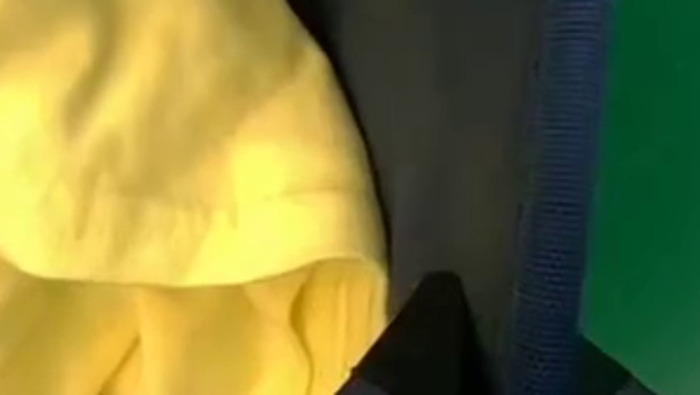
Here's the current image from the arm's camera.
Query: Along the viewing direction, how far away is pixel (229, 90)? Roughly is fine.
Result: About 139 mm
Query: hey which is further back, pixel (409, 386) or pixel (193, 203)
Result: Pixel (193, 203)
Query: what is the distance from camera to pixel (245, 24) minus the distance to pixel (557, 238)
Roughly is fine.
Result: About 70 mm
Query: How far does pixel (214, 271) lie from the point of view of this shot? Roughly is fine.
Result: About 133 mm
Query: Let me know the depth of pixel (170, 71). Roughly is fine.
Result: About 135 mm
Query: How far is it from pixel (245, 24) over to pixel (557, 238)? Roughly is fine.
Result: About 88 mm
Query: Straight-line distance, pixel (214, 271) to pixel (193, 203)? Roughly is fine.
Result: About 13 mm
